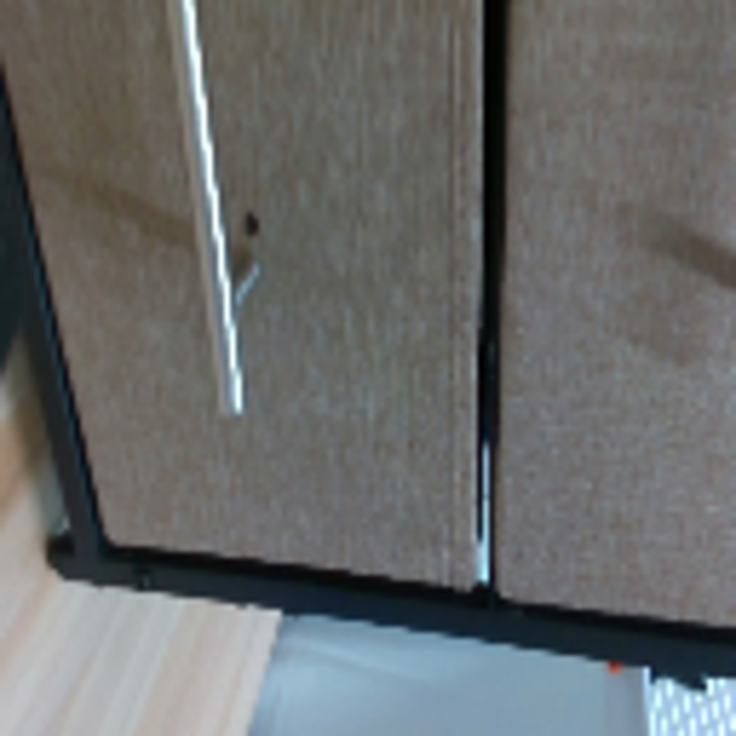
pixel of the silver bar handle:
<209, 204>
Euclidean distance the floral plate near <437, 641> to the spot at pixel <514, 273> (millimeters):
Not in frame
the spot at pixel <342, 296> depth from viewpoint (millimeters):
296
